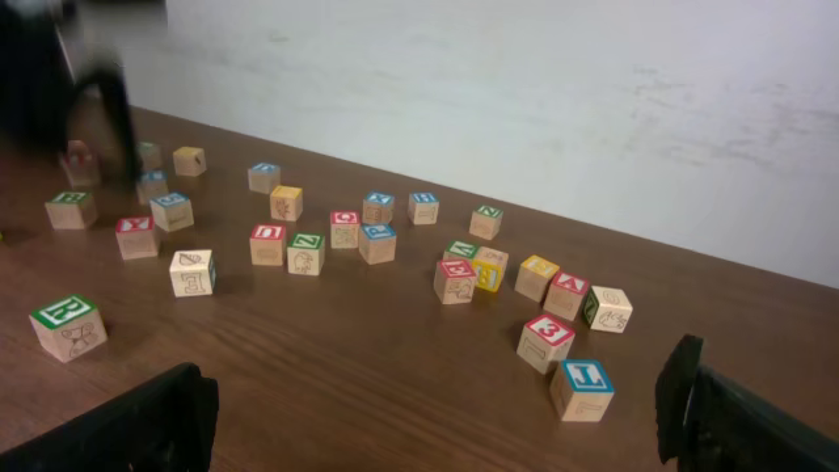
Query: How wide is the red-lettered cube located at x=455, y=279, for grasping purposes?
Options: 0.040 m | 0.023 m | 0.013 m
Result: 0.040 m
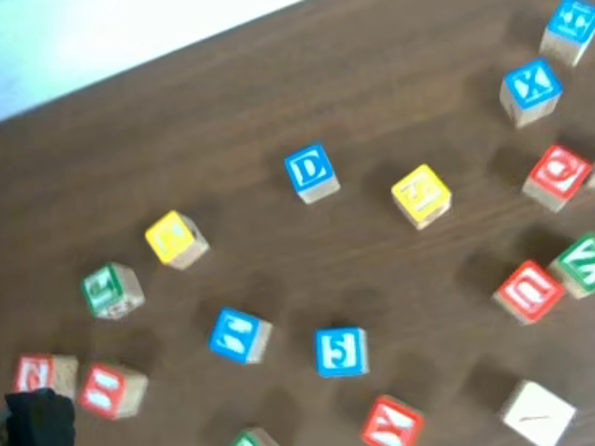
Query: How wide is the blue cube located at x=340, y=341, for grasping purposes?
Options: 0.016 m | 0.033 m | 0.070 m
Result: 0.033 m
